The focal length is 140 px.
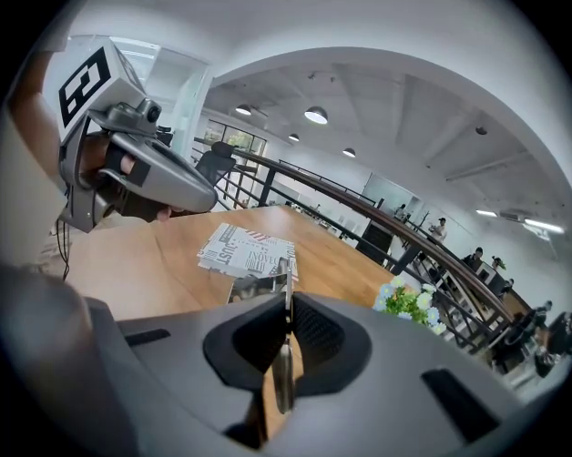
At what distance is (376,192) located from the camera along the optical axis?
16.099 feet

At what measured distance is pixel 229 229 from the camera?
0.411 meters

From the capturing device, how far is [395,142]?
3449 millimetres

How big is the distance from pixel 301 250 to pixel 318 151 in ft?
20.680

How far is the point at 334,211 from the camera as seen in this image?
5.365m

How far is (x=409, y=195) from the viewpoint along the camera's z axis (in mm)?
4017

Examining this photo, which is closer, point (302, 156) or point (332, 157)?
point (332, 157)

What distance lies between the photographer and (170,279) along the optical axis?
239mm

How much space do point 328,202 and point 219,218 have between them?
5463mm

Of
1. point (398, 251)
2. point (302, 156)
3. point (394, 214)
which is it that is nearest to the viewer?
point (398, 251)

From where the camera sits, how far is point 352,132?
4254mm

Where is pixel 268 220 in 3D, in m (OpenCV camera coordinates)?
(-0.082, -0.036, 0.629)

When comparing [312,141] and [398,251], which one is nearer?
[398,251]

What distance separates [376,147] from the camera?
4045 mm

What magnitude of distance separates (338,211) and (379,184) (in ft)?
6.856

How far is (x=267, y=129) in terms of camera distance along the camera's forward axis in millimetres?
5268

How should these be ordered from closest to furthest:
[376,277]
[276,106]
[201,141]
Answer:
1. [376,277]
2. [201,141]
3. [276,106]

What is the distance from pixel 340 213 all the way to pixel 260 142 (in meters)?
5.059

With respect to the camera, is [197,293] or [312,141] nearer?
[197,293]

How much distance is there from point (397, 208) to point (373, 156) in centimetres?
226.0

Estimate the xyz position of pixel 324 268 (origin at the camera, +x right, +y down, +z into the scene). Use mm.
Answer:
(138, 143, 470)

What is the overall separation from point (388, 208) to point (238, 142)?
286.64 inches

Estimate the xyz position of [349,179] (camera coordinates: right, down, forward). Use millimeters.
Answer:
(2705, -2089, 5336)
